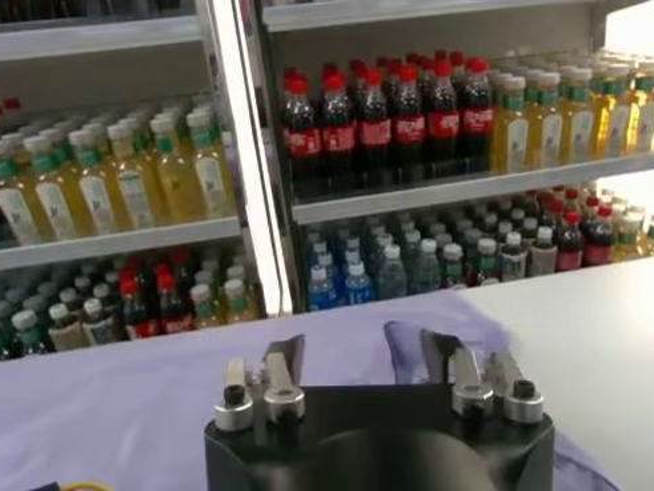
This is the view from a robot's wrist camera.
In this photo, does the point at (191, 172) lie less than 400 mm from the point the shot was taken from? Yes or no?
no
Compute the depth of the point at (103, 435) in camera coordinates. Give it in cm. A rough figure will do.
28 cm
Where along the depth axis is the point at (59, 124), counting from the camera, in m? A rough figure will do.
0.93 m
